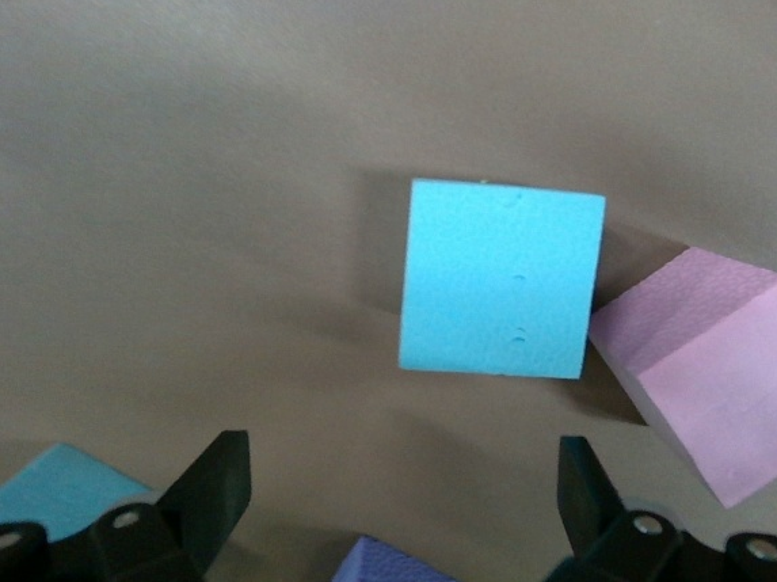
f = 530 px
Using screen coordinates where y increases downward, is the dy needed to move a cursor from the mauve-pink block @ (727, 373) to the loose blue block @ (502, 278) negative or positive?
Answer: negative
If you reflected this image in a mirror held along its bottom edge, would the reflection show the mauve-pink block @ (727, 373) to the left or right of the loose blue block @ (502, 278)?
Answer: right
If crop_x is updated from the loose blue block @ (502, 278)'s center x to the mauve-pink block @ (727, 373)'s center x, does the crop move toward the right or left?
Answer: right
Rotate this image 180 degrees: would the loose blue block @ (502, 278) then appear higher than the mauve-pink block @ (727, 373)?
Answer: no
